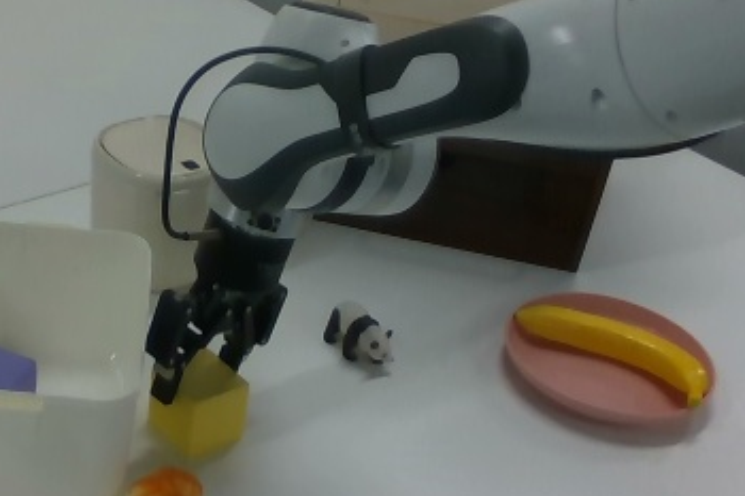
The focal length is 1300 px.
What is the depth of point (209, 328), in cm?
106.1
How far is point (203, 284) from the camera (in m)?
1.050
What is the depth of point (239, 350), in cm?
113.4
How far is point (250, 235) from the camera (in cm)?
104.7
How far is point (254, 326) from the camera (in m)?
1.106
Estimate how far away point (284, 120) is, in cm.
84.4
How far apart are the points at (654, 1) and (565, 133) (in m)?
0.091
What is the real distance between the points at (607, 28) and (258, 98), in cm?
23.6
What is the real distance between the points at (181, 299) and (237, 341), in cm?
11.8
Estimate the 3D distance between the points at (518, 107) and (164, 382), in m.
0.430
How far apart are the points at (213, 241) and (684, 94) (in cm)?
42.7
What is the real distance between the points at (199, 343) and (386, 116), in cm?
33.0
